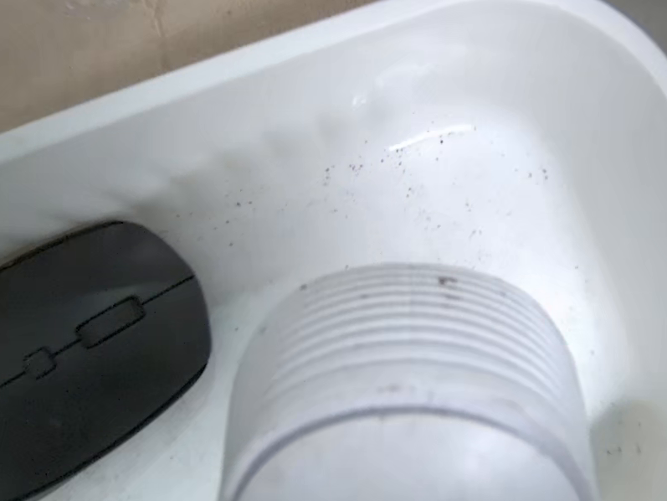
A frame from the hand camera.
Relative to the camera, the white mouse at (398, 451) sits at a depth of 7 centimeters.
In this image, the depth of the black mouse at (33, 365) is roughly 16 centimeters.
From the viewpoint of this photo, pixel (366, 189) is 18 centimeters away.
Along the camera's viewing axis, pixel (580, 60) is 13 centimeters out.
Of pixel (337, 127) and pixel (454, 343), nearest the camera position is pixel (454, 343).
Measured from the camera, the farther of pixel (100, 78) and pixel (452, 76) is pixel (100, 78).
Pixel (80, 218) lies at roughly 17 centimeters from the camera.
